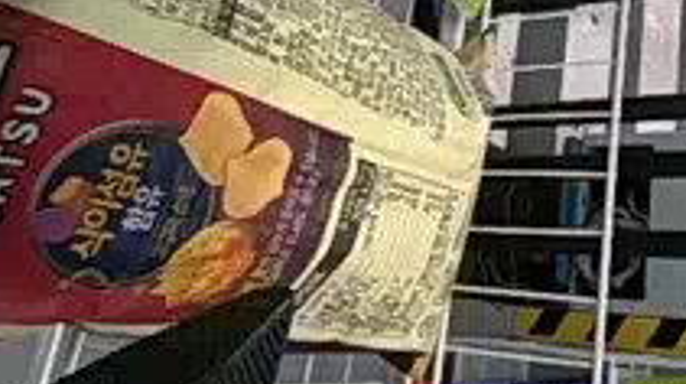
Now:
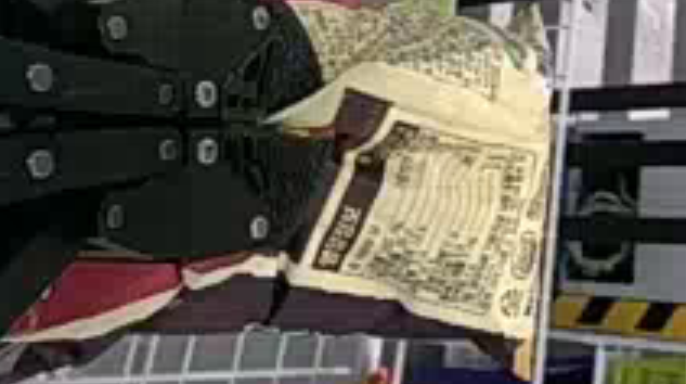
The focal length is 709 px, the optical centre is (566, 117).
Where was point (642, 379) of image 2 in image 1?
out of view
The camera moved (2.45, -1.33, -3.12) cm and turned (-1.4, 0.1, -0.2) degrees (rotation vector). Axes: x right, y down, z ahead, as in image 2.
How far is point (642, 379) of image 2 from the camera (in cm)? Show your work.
Same point in image 1: out of view, so can't triangulate
Depth by eye ≈ 167.0 cm
